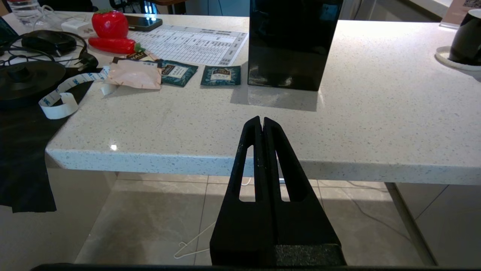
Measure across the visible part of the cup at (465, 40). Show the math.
Actual size ≈ 9.8 cm
Endpoints: (465, 16), (465, 64)
Size in pixels = 64 - 16 = 48 px
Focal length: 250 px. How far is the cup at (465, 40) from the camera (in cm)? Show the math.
Distance = focal length · actual size / size in pixels = 250 · 9.8 / 48 = 51.0 cm
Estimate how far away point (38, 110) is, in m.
0.40
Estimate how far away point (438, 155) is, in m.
0.34
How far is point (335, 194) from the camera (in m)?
1.36
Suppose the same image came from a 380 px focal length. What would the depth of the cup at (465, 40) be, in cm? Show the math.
Distance = focal length · actual size / size in pixels = 380 · 9.8 / 48 = 77.6 cm
